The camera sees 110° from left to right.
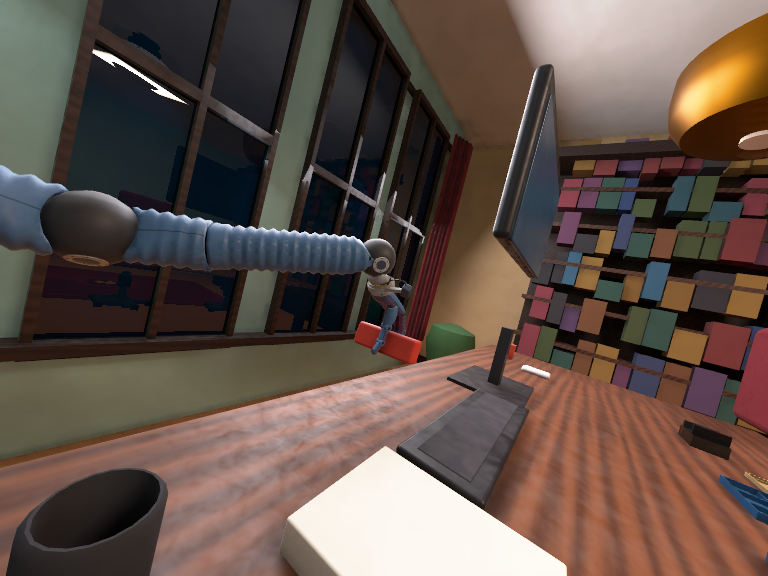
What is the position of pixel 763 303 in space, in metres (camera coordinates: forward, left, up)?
(2.184, -3.057, -0.125)

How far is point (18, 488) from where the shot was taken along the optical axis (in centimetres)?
28.7

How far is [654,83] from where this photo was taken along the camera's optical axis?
7.420 feet

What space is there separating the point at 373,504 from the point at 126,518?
0.24 m

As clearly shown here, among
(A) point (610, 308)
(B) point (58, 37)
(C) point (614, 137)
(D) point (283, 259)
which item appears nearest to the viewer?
(D) point (283, 259)

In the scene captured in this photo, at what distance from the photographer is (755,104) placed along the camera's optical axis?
1154 mm

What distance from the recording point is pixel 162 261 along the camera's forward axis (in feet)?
1.49

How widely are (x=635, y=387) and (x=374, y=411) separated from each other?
280.6 centimetres

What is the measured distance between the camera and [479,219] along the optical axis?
3.71 meters

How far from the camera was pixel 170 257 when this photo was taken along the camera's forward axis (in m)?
0.46

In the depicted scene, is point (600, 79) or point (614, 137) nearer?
point (600, 79)

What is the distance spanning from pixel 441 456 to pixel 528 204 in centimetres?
72.7

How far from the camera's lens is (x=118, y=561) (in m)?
0.19

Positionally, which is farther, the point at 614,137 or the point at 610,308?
the point at 614,137

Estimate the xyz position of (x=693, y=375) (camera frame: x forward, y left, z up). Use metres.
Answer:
(2.144, -2.447, -0.692)

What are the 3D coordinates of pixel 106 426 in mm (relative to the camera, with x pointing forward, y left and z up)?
(1316, 1347, -672)

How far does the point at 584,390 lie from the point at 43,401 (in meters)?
2.49

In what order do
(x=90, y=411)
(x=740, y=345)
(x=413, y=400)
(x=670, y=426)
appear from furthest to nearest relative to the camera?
(x=740, y=345) → (x=90, y=411) → (x=670, y=426) → (x=413, y=400)

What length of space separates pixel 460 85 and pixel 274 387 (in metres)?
3.36

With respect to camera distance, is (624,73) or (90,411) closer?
(90,411)

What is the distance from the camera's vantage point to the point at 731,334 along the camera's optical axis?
205.0 centimetres

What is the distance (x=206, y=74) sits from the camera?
48.71 inches

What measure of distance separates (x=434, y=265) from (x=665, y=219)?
2192mm
